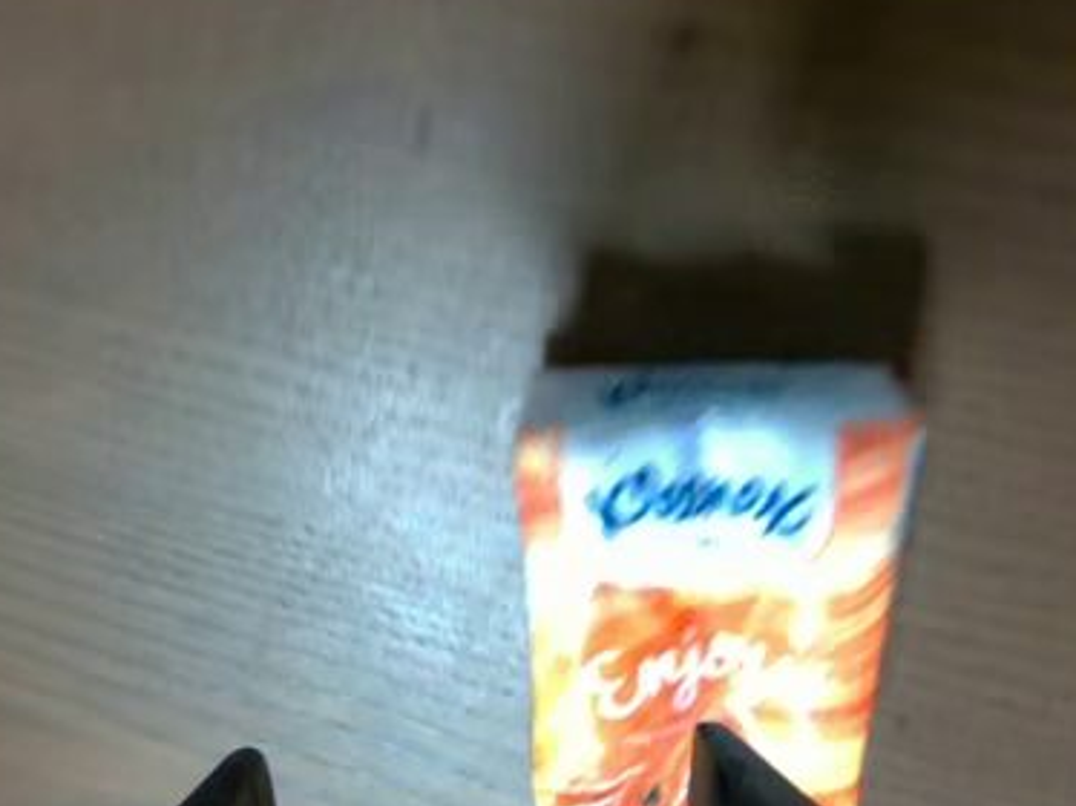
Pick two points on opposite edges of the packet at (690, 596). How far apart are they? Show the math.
Actual span ≈ 5.0 cm
Edge pixels: (529, 599), (889, 593)
Span in the image = √((889 - 529)² + (599 - 593)²) = 360 px
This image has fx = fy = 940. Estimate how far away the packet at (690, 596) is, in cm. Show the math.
Depth = focal length × actual span / span in the image = 940 × 5.0 / 360 = 13.1 cm
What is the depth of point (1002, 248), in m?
0.131
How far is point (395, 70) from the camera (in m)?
0.136
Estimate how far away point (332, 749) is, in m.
0.198
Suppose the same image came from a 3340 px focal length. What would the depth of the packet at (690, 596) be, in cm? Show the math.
Depth = focal length × actual span / span in the image = 3340 × 5.0 / 360 = 46.4 cm
